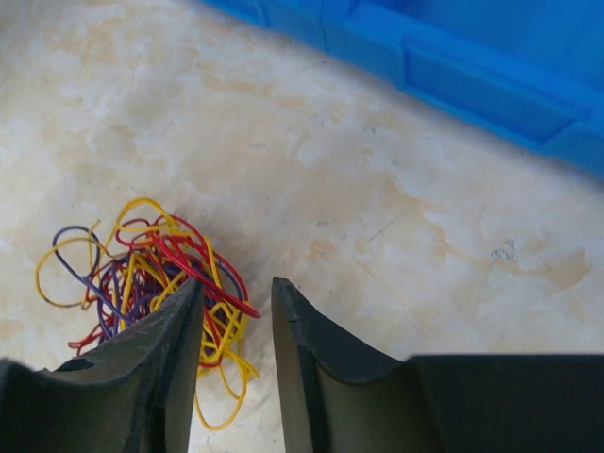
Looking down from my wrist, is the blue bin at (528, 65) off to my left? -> No.
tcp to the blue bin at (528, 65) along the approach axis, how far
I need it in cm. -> Roughly 6.6 cm.
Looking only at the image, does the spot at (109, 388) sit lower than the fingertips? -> Yes.
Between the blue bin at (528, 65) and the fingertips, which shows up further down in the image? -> The fingertips.
